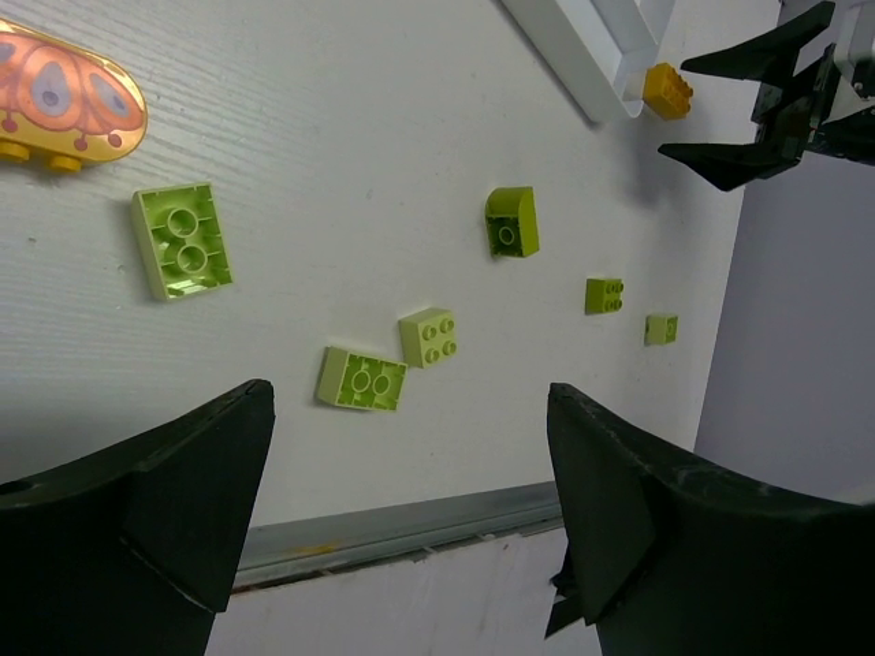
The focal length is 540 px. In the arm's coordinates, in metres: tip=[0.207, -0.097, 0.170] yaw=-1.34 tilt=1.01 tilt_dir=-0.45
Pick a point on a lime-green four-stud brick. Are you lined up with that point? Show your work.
Lime-green four-stud brick: at (361, 379)
Going straight down, the gripper lands at: (186, 328)
Gap right in the image ≈ 0.092 m
Gap up in the image ≈ -0.038 m
Image right, in the arm's axes = (cos(yaw), sin(yaw)) = (cos(-1.34), sin(-1.34)) = (0.229, -0.973)
Image up, in the arm's axes = (-sin(yaw), cos(yaw)) = (0.973, 0.229)
Move = gap right * image right + gap up * image up = 0.092 * (0.229, -0.973) + (-0.038) * (0.973, 0.229) = (-0.016, -0.098) m
Goal = tip + move = (0.207, -0.097) + (-0.016, -0.098) = (0.191, -0.195) m
Length of the move = sqrt((-0.016)^2 + (-0.098)^2) = 0.099 m
Lined up (within 0.02 m)? 0.099 >= 0.02, so no
